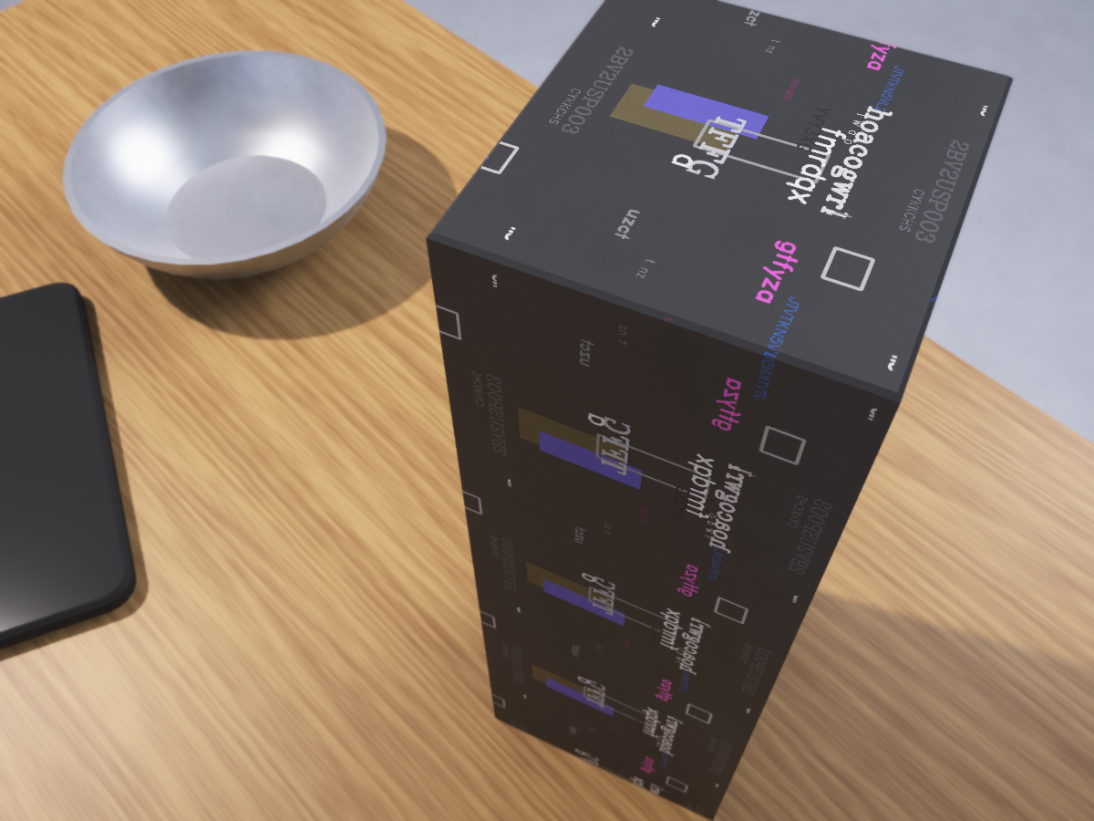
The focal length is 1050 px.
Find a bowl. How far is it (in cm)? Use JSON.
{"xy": [226, 163], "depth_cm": 45.6}
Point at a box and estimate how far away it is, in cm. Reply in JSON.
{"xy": [687, 359], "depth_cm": 14.7}
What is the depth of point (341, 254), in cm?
43.0
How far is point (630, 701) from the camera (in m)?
0.256
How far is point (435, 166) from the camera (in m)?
0.460
